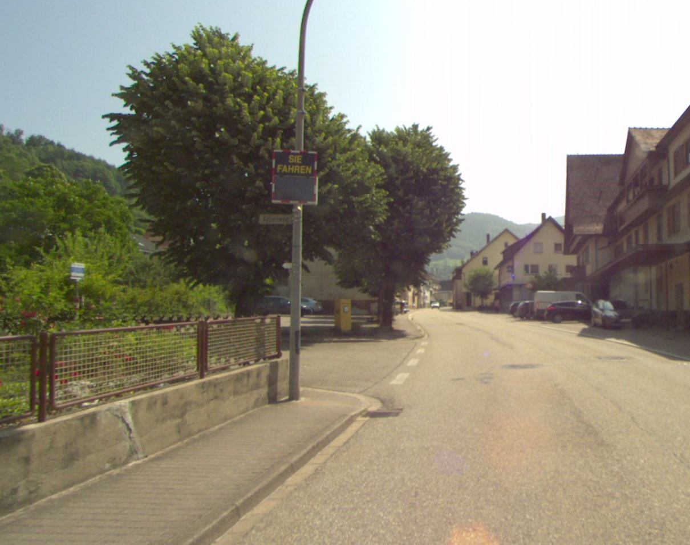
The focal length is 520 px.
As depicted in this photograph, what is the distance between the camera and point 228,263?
19409mm

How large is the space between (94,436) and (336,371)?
7.75 meters

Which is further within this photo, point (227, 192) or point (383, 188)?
point (383, 188)

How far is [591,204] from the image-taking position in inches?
1586

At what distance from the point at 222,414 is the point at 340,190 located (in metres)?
12.4

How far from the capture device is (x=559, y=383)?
9074 millimetres

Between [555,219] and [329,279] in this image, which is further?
[555,219]

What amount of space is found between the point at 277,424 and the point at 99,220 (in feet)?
169

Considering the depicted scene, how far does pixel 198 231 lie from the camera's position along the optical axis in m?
19.9

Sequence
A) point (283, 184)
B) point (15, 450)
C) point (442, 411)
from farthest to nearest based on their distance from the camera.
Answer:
point (283, 184) → point (442, 411) → point (15, 450)

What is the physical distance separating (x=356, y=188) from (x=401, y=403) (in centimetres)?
1059

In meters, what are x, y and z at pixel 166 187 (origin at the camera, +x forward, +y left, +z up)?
(17.51, 4.79, 2.40)

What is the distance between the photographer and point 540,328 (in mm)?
27358

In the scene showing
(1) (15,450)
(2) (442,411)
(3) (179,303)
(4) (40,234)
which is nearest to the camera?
(1) (15,450)

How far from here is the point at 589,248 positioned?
39.3m

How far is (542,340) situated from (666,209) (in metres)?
11.5

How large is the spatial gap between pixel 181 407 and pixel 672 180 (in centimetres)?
2530

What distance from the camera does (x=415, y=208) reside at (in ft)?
75.5

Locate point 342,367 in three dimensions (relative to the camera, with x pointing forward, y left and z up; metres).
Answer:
(13.29, -0.03, -2.34)

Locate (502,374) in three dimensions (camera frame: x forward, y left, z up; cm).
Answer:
(1090, -342, -223)

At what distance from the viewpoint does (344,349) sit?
17.6 meters

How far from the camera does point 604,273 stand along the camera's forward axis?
3116 cm
